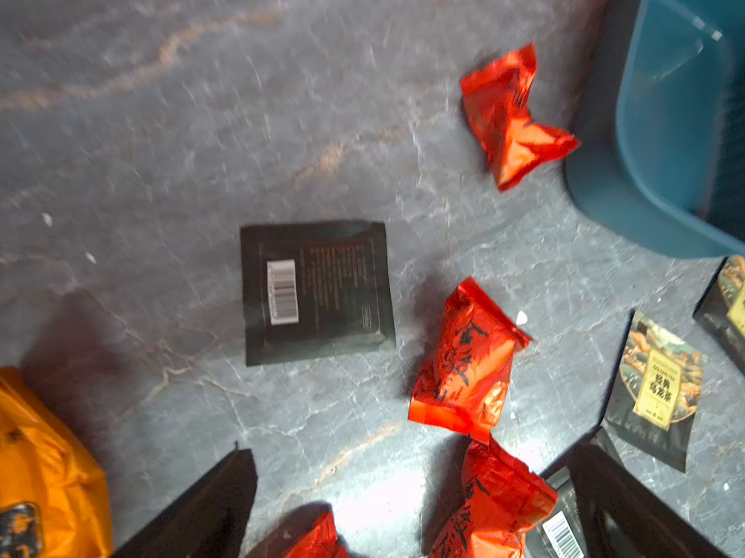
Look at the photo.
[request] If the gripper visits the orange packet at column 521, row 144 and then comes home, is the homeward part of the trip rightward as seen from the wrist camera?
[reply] no
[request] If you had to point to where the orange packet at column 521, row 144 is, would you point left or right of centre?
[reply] right
